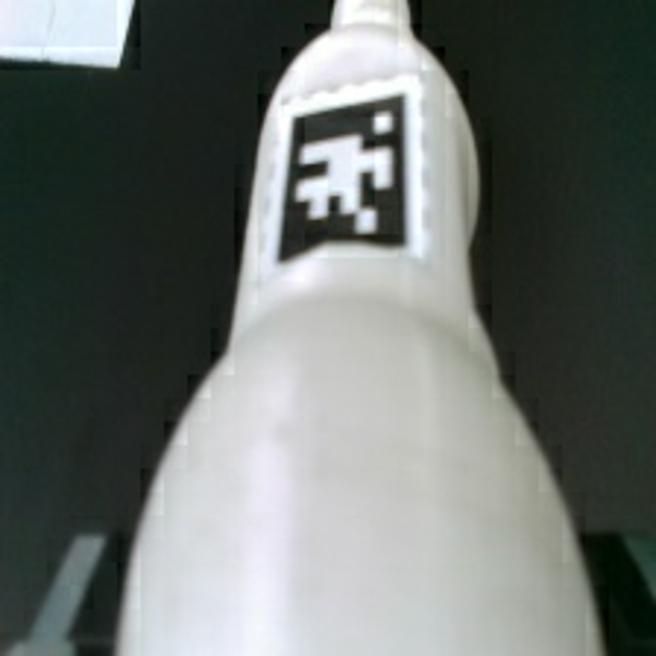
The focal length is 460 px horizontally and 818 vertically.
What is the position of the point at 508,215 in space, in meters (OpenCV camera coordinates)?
(0.046, -0.016, 0.121)

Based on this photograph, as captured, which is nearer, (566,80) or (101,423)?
(101,423)

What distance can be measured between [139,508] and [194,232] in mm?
41

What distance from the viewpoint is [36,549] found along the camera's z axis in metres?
0.096

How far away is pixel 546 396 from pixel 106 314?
104mm

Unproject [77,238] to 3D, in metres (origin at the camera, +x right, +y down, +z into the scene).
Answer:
(-0.065, -0.012, 0.118)

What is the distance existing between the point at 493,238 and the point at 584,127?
0.120 ft

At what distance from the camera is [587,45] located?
0.140 meters

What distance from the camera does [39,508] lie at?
0.098m

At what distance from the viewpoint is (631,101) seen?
0.134 metres

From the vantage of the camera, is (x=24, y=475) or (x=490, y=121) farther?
(x=490, y=121)

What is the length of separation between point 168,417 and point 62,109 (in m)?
0.066

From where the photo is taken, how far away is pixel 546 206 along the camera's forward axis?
12.3 cm

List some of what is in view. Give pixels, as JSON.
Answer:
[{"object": "white bulb", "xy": [347, 411]}]

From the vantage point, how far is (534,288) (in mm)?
115

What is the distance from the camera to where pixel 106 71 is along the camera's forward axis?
136mm

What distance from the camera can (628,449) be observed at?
10.3 centimetres
